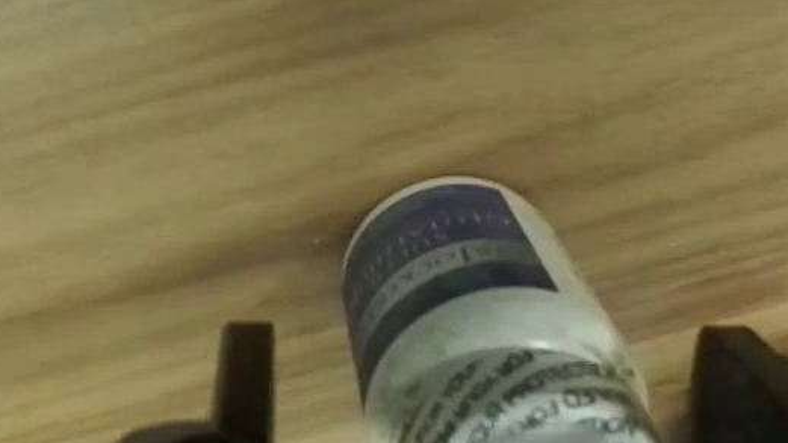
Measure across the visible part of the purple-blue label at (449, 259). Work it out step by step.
Physical span: about 3.6 cm
Opposite edges: (347, 316), (519, 221)
Span in the image = sqrt((519 - 347)^2 + (316 - 221)^2) = 196 px
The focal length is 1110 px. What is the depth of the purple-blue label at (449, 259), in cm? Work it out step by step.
Depth = focal length * physical span / span in the image = 1110 * 3.6 / 196 = 20.4 cm
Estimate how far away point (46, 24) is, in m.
0.215
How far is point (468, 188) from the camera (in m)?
0.223
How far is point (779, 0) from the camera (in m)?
0.217
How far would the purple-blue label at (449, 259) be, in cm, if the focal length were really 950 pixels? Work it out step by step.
Depth = focal length * physical span / span in the image = 950 * 3.6 / 196 = 17.4 cm
